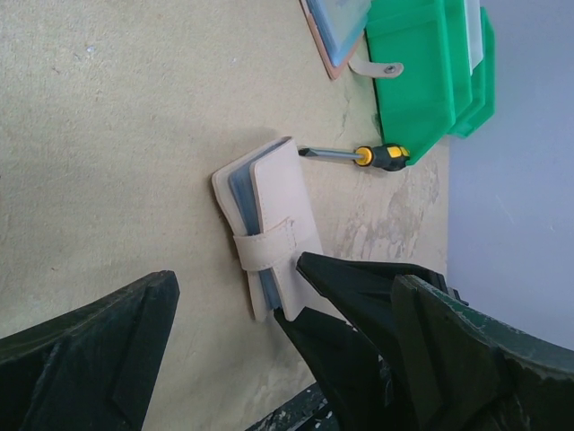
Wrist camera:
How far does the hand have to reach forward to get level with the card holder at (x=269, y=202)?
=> 76 millimeters.
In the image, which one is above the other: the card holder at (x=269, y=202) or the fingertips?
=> The card holder at (x=269, y=202).
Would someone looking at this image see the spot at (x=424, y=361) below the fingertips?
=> Yes.
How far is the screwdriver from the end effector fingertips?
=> 248 millimeters.
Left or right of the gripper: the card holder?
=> Left.
